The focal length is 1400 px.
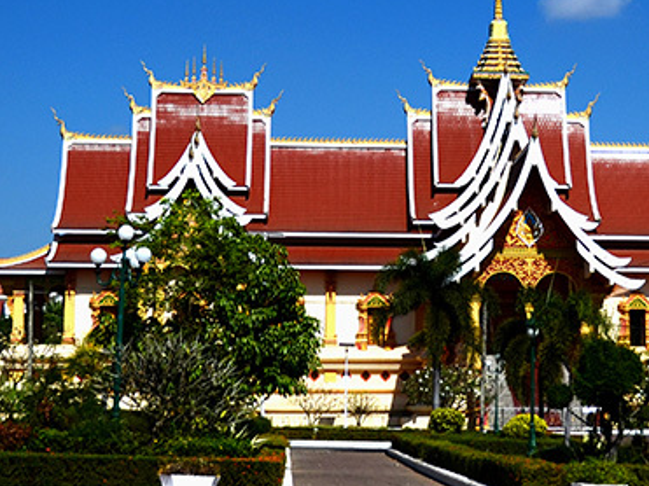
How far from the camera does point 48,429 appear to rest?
2451cm

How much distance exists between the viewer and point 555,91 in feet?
156

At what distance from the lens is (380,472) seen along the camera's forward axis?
96.2 ft

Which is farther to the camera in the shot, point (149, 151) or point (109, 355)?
point (149, 151)

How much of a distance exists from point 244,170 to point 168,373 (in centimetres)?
2333

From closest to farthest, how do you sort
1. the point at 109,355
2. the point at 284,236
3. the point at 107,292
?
1. the point at 109,355
2. the point at 107,292
3. the point at 284,236

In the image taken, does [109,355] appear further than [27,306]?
No

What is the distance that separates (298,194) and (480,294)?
31.3 ft

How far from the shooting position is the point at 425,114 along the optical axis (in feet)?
159

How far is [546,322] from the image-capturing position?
3721 centimetres

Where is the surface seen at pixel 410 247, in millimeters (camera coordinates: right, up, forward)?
(2834, -144, 46093)

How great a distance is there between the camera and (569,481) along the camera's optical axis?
65.3 feet

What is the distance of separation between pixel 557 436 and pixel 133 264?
1511 centimetres

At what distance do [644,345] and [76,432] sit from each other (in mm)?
26662

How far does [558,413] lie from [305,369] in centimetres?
904

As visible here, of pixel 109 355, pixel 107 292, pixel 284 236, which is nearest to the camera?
pixel 109 355

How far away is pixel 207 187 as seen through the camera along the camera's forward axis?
45499 mm

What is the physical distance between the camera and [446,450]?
92.4 ft

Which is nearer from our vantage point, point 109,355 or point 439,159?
point 109,355

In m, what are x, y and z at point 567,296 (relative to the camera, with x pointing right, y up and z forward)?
(6.98, -1.54, 39.78)

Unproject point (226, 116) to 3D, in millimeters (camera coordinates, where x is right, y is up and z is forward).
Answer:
(-3333, 4350, 48316)

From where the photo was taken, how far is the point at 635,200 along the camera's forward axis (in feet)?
156

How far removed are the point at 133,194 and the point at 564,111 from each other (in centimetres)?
1481
